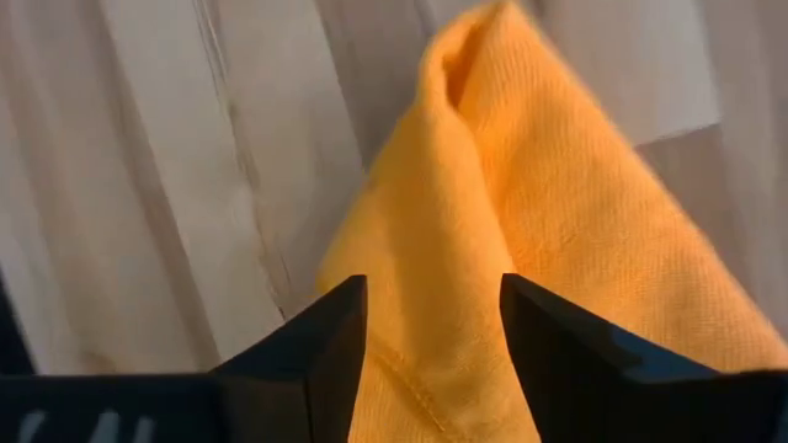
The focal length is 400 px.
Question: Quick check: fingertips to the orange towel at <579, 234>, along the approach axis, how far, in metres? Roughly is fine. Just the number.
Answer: 0.03

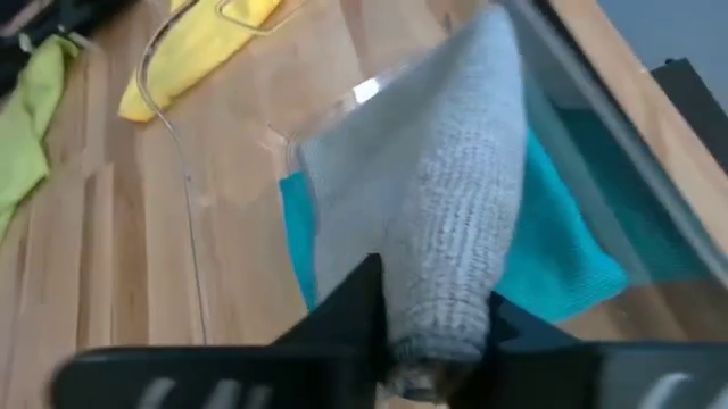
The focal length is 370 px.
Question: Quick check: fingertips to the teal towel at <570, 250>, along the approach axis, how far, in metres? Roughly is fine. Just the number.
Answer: 0.05

